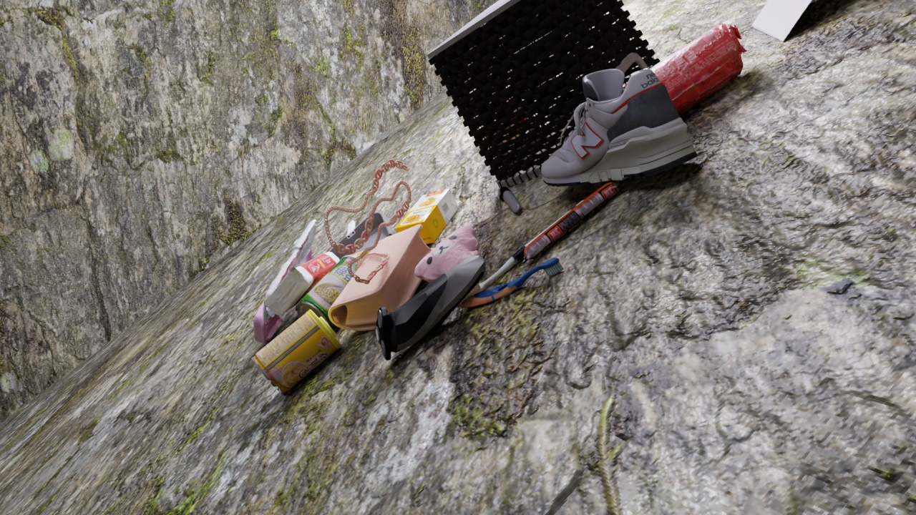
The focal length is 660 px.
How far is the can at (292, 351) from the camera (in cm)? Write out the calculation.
Edge pixels: (266, 377), (329, 324)
Physical size ≈ 11.2 cm
Size in the image = √((329 - 266)² + (377 - 324)²) = 82 px
Distance = focal length × physical size / size in the image = 660 × 11.2 / 82 = 90.1 cm
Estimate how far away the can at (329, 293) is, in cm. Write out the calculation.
Edge pixels: (351, 255), (322, 317)
Physical size ≈ 10.5 cm
Size in the image = √((351 - 322)² + (317 - 255)²) = 68 px
Distance = focal length × physical size / size in the image = 660 × 10.5 / 68 = 101.9 cm
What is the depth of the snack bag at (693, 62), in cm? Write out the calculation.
Edge pixels: (662, 83), (740, 33)
Physical size ≈ 12.0 cm
Size in the image = √((740 - 662)² + (83 - 33)²) = 93 px
Distance = focal length × physical size / size in the image = 660 × 12.0 / 93 = 85.2 cm
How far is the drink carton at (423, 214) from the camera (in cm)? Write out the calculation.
Edge pixels: (395, 230), (451, 189)
Physical size ≈ 11.8 cm
Size in the image = √((451 - 395)² + (230 - 189)²) = 69 px
Distance = focal length × physical size / size in the image = 660 × 11.8 / 69 = 112.9 cm
